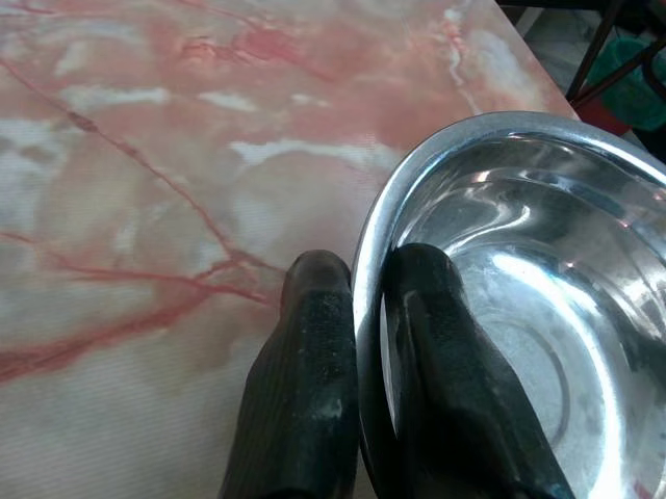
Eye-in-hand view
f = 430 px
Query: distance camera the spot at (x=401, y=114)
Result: around 19.3 cm
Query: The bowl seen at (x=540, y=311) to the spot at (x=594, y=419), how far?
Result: around 3.9 cm
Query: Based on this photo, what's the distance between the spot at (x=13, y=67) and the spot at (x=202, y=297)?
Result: around 11.7 cm
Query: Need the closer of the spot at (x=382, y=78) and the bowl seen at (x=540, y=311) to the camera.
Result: the bowl seen at (x=540, y=311)
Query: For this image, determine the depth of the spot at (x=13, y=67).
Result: around 15.4 cm
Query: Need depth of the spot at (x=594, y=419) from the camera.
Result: around 13.9 cm
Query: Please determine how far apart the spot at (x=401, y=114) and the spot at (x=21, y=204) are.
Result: around 15.1 cm
